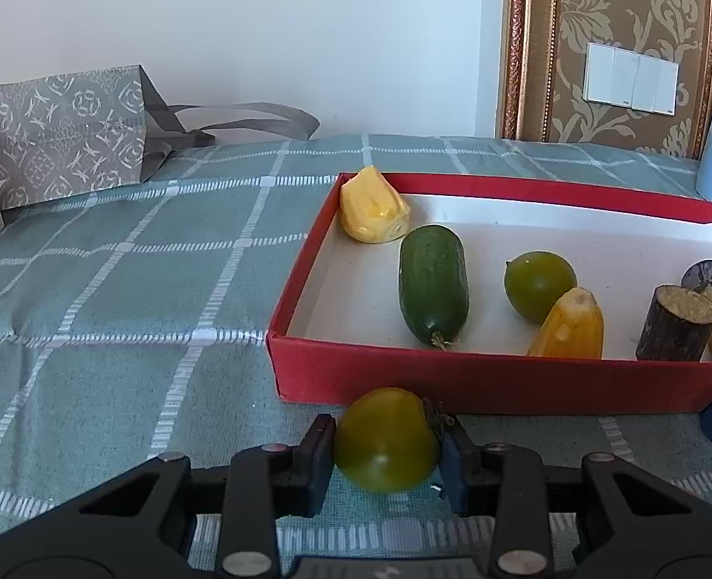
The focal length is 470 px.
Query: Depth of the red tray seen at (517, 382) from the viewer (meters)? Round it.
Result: 0.16 m
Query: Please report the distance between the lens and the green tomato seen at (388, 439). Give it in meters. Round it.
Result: 0.13 m
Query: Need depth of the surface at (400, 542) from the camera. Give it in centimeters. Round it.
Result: 13 cm
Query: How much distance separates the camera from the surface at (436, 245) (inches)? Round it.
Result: 9 in
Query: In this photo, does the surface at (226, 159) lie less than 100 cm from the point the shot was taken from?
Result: yes
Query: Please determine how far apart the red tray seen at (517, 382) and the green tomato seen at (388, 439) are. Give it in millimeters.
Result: 60 mm
